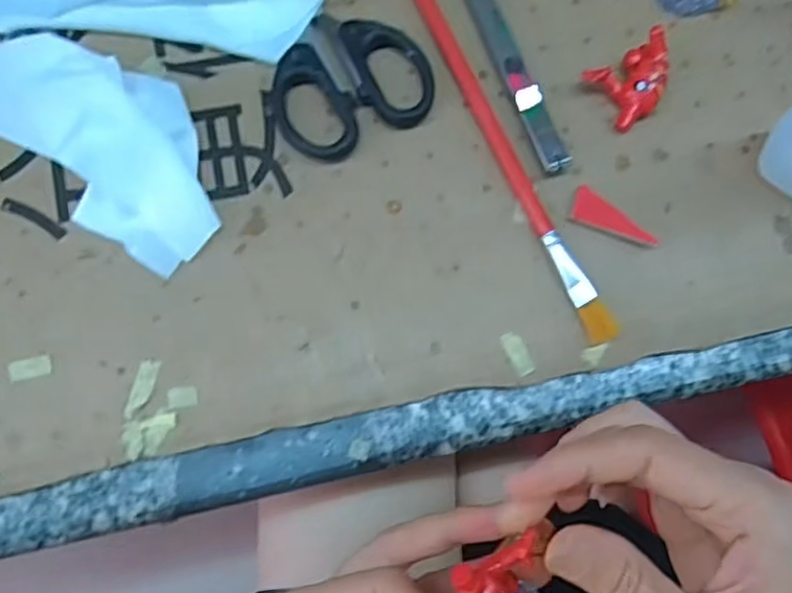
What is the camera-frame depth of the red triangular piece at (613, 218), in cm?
29.0
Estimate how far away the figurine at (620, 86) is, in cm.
29.9
